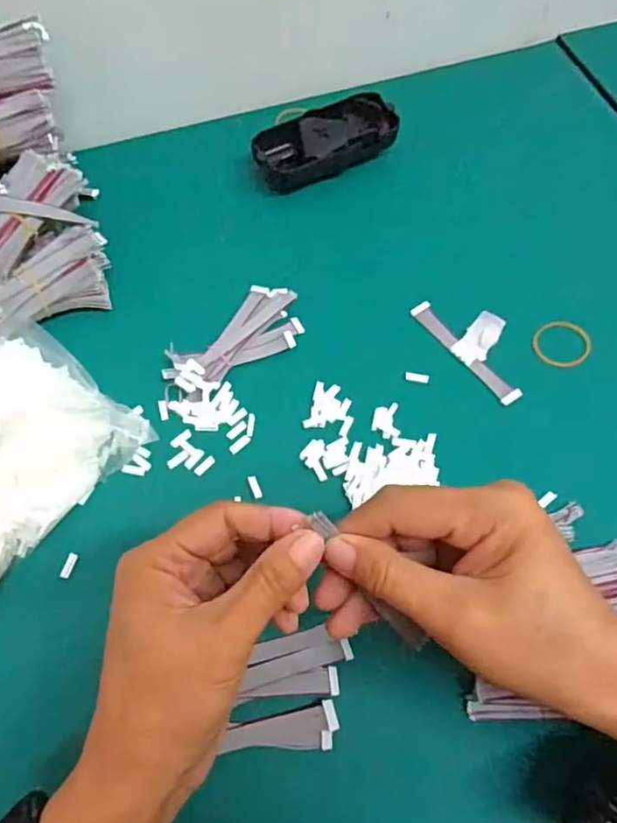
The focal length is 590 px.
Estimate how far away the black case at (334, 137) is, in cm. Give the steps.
Edges: (257, 171), (396, 111)
Actual size ≈ 11.6 cm
Apparent size = √((396 − 257)² + (171 − 111)²) = 151 px
Depth = focal length × actual size ÷ apparent size = 590 × 11.6 ÷ 151 = 45.3 cm
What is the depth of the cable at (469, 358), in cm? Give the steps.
Edges: (423, 301), (521, 397)
Actual size ≈ 8.6 cm
Apparent size = √((521 − 423)² + (397 − 301)²) = 137 px
Depth = focal length × actual size ÷ apparent size = 590 × 8.6 ÷ 137 = 37.0 cm
